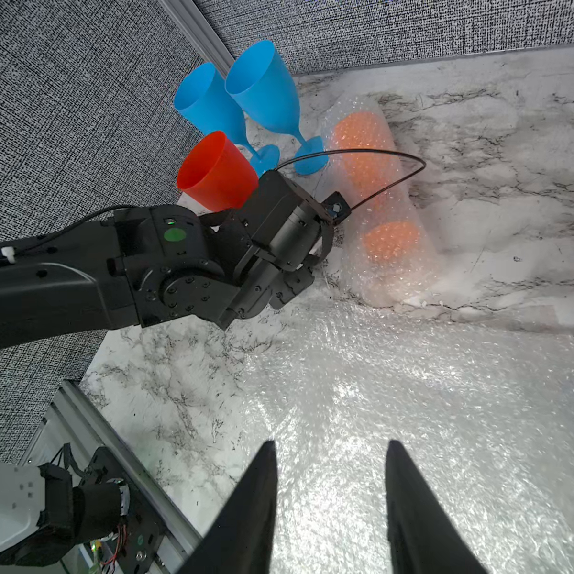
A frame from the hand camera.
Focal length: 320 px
What's the horizontal offset of the bubble wrap at pixel column 488, row 403 from the tool tip in this view? Roughly is fine.
0.15 metres to the right.
What is the depth value of the bubble wrap at pixel column 488, row 403? Roughly is fine.
0.31 metres.
